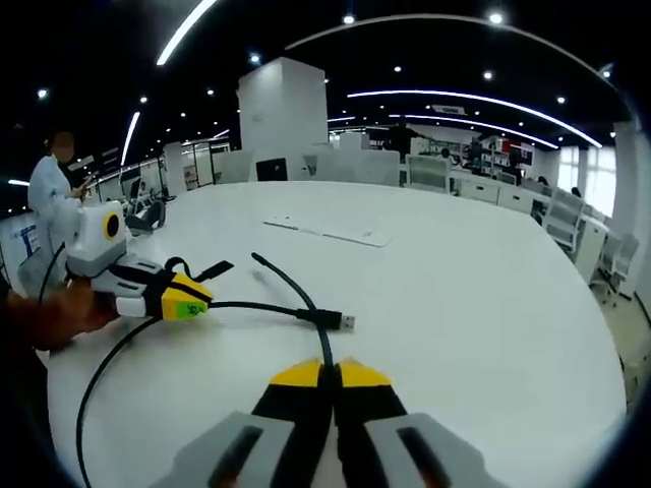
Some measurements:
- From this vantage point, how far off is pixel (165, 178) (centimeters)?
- 464.1 centimeters
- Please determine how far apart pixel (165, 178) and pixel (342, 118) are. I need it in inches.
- 221.3 inches
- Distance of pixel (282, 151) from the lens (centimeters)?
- 262.9 centimeters
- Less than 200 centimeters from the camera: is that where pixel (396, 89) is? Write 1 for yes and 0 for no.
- 0
